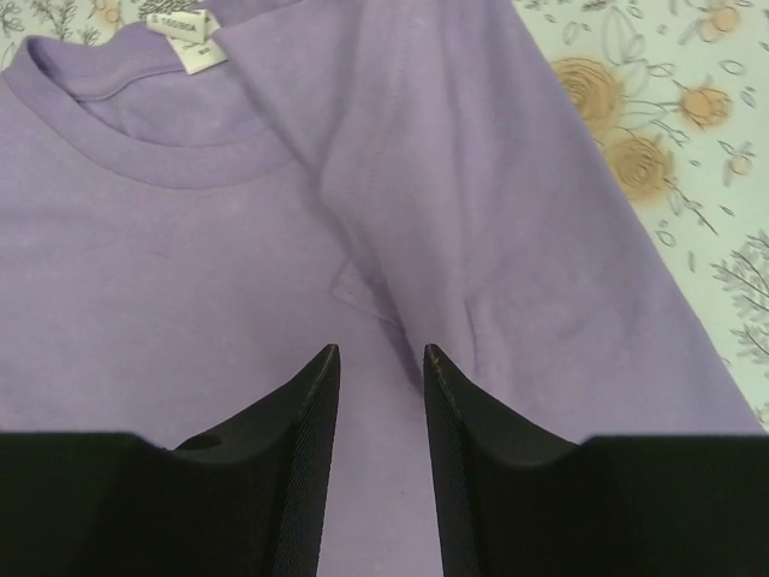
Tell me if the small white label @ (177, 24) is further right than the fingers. nope
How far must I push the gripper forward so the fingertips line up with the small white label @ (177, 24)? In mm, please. about 153 millimeters
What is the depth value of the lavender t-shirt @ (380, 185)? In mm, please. about 219 millimeters
